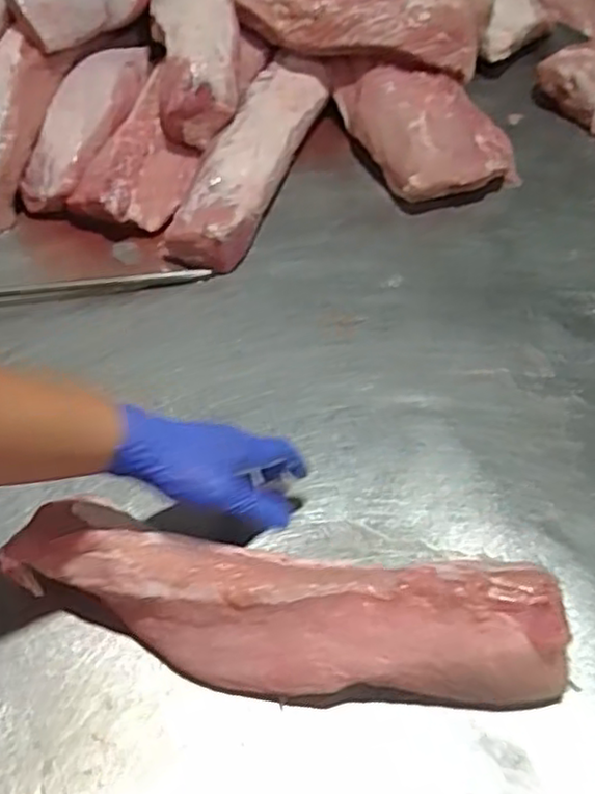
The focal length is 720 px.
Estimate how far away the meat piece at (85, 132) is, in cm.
91.8
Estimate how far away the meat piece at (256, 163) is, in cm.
90.0
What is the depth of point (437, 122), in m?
0.866
